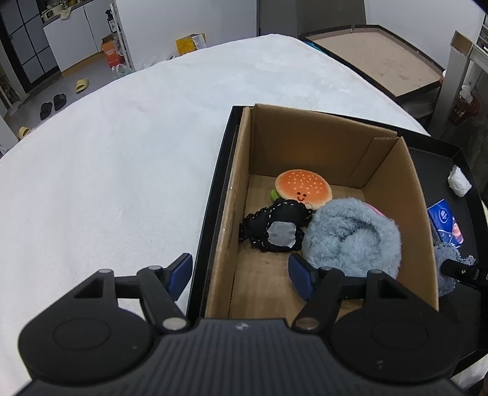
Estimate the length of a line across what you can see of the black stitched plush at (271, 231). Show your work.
True size: about 5.0 cm
Edge pixels: (265, 251), (283, 198)
Apparent size = sqrt((283 - 265)^2 + (251 - 198)^2) = 56 px
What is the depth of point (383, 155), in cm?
18.5
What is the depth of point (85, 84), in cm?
128.8
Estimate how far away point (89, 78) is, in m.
1.37
